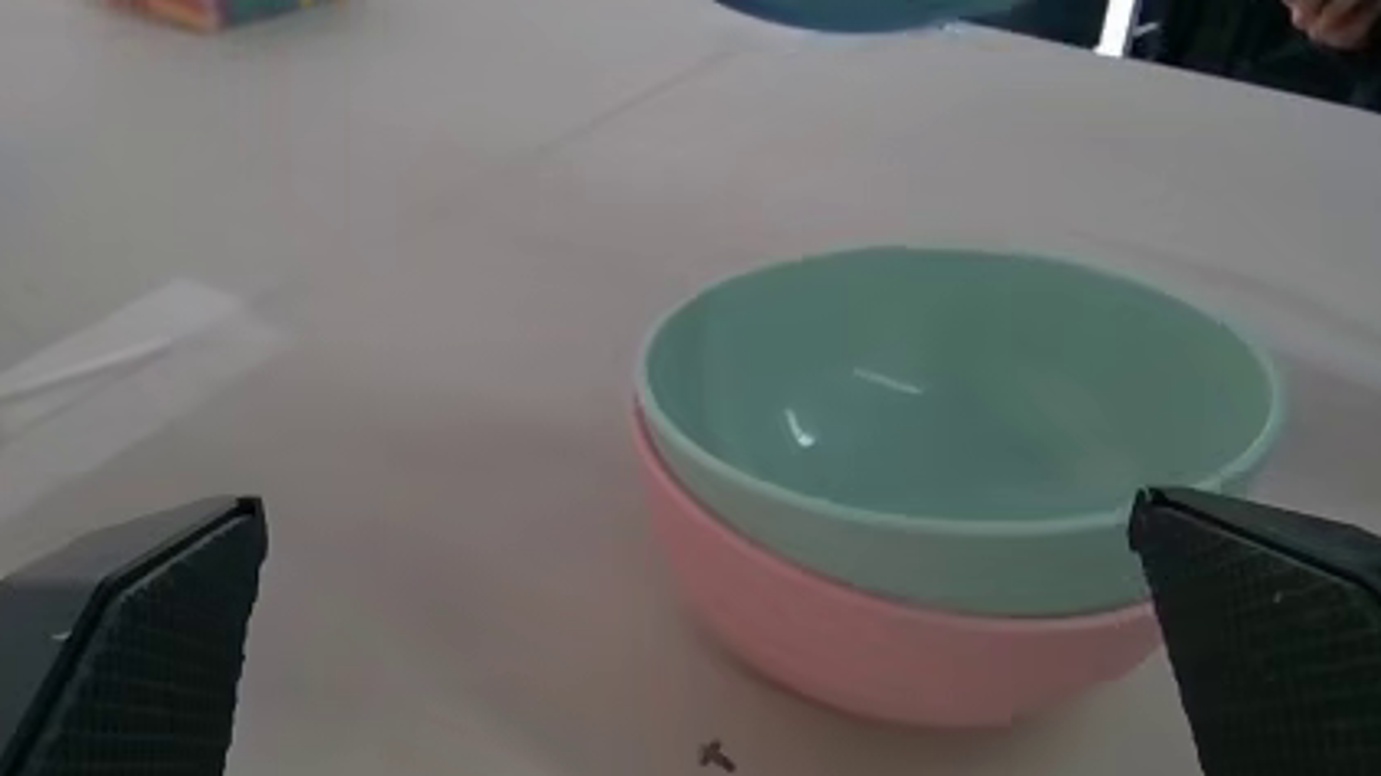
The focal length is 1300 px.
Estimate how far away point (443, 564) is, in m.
0.321
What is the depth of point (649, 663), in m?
0.294
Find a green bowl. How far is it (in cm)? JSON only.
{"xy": [937, 427], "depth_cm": 33.1}
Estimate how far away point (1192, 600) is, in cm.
9.6
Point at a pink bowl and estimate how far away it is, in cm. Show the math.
Position in the image: (865, 656)
Edges: (656, 533), (1083, 690)
Apparent size = √((1083 - 656)² + (690 - 533)²) = 455 px
True size ≈ 8.7 cm
Depth = focal length · true size / apparent size = 1300 · 8.7 / 455 = 24.9 cm
